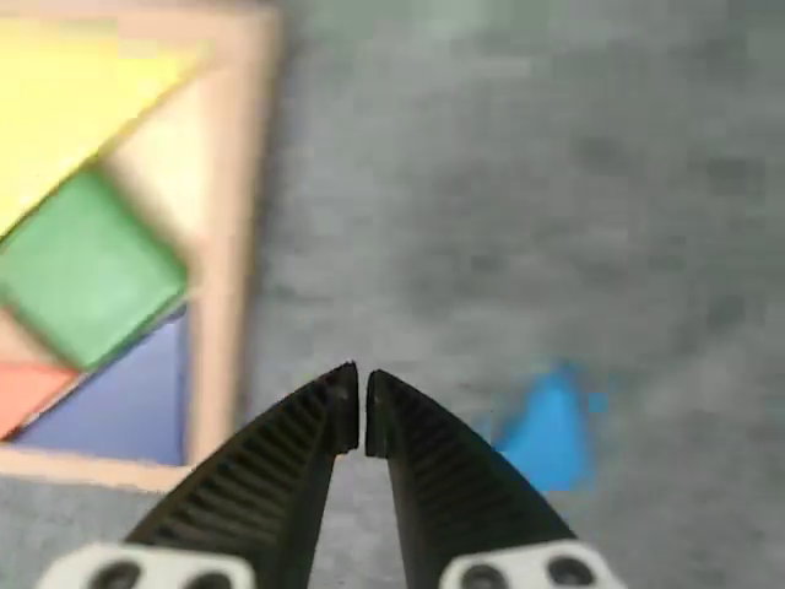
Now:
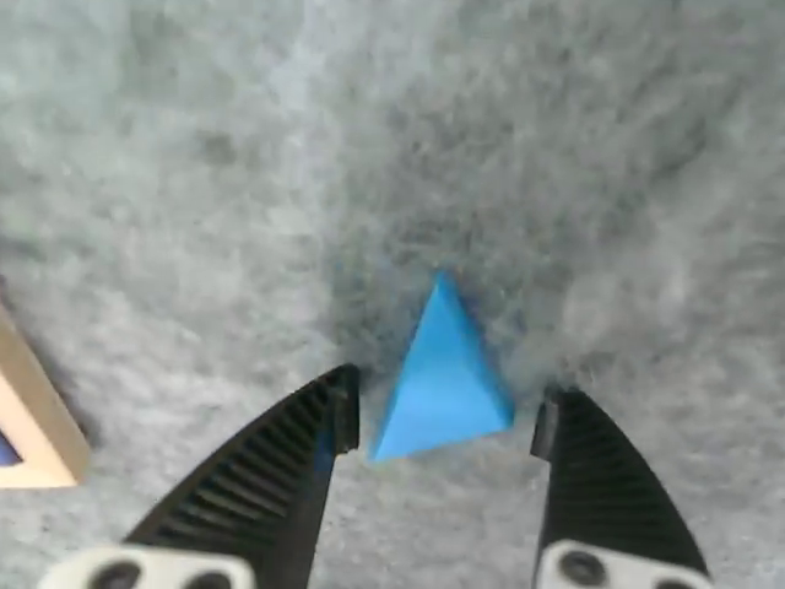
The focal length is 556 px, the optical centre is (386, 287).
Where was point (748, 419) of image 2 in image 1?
[744, 490]
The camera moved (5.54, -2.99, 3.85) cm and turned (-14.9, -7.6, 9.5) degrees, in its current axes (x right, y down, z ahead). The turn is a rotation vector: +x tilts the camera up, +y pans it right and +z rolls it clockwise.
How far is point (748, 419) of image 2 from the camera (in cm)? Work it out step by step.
In image 1: (744, 490)
Lens distortion: small
Corrected for the turn = (744, 490) rotated by (14.9, 7.6, -9.5) degrees = (857, 280)
Parallax in y = 280 - 419 = -139 px
Pixels from centre = 280 - 287 = -7 px
Depth = (focal length · move down - pixels from centre · move ahead) / parallax = (556 · (-2.99) - (-7) · 3.85) / (-139) = (-1662.44 - (-26.95)) / (-139) = -1635.49 / (-139) = 11.8 cm
